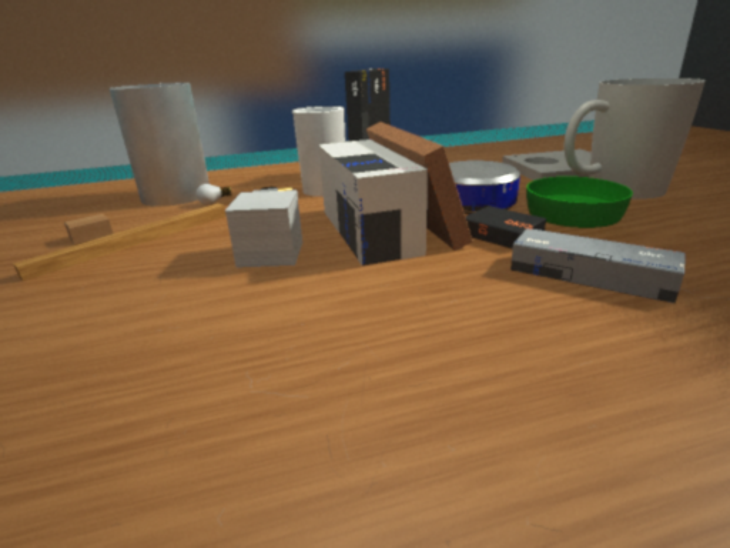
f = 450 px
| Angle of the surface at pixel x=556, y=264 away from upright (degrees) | 0° |
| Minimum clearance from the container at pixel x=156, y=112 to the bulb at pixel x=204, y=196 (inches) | 0.6 in |
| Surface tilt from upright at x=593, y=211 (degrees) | 8° |
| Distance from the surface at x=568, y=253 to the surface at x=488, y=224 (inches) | 3.2 in |
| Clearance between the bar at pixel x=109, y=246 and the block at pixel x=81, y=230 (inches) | 1.3 in |
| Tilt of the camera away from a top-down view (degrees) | 64° |
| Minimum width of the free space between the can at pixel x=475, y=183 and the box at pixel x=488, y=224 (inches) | 0.6 in |
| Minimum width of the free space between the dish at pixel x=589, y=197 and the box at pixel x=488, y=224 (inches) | 1.0 in |
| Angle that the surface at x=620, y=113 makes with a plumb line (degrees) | 3° |
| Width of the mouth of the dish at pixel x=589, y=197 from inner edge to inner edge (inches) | 3.4 in |
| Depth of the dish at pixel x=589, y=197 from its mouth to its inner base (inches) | 0.7 in |
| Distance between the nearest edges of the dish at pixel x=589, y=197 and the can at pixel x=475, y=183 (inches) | 0.3 in |
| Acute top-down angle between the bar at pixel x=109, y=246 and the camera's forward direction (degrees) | 42° |
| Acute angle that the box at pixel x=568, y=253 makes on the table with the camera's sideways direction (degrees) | 33° |
